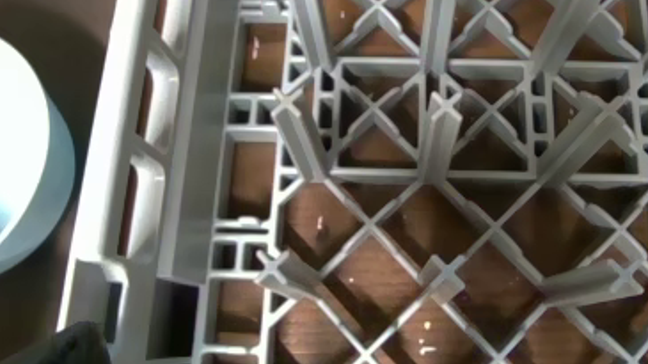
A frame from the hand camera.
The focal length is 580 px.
Input: Compute the norm of the vector from the surface at [327, 142] to the surface at [224, 297].
Output: 8.4 centimeters
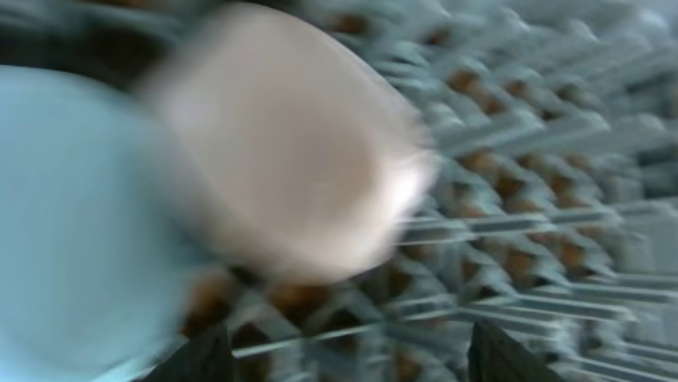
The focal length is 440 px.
Input: Compute the norm of the vector from the surface at [444, 167] to the surface at [487, 356].
Output: 23.0 centimeters
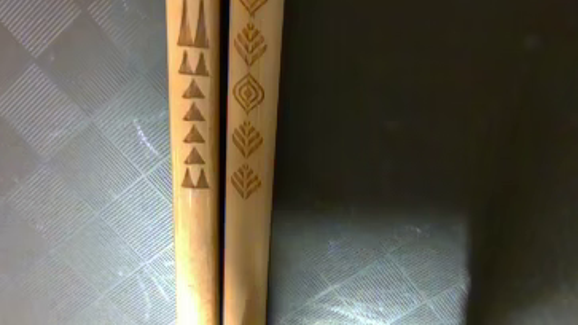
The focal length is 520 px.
Input: Compute the norm of the vector from the surface at [309, 85] to the surface at [104, 46].
Output: 3.4 centimeters
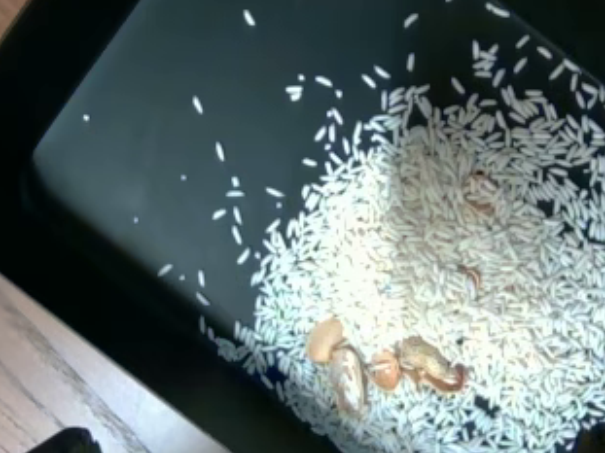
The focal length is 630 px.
Input: Compute the norm of the vector from the surface at [541, 387] to the surface at [119, 51].
Output: 20.2 centimeters
